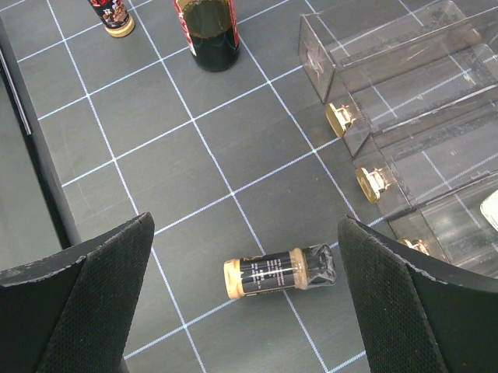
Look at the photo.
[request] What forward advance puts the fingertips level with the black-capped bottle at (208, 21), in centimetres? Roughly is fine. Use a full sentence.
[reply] The axial distance from the jaws to the black-capped bottle at (208, 21) is 26 centimetres.
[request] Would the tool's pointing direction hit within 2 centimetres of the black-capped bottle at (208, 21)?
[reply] no
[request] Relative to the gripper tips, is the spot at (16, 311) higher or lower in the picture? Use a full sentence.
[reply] In the picture, the spot at (16, 311) appears lower than the gripper tips.
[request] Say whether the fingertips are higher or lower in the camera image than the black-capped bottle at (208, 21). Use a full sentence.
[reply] The fingertips are lower in the camera image.
